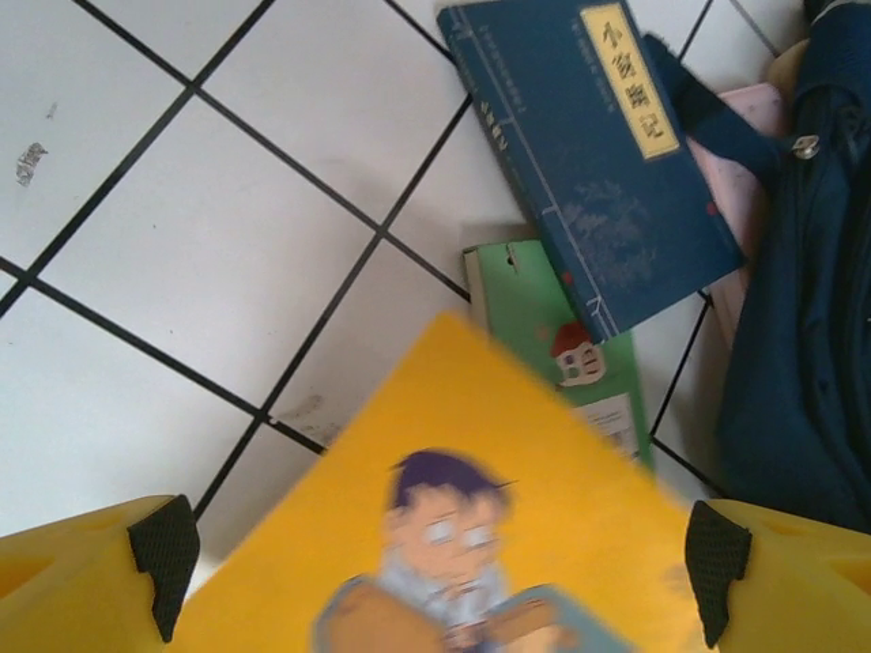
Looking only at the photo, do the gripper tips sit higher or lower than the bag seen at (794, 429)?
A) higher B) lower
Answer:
B)
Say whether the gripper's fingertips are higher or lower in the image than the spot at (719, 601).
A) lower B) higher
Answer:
B)
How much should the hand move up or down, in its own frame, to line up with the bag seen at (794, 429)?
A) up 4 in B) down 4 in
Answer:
B)
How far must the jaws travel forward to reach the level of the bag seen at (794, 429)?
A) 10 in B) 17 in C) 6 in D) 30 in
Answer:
C)
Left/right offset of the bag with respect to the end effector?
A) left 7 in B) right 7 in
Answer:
B)
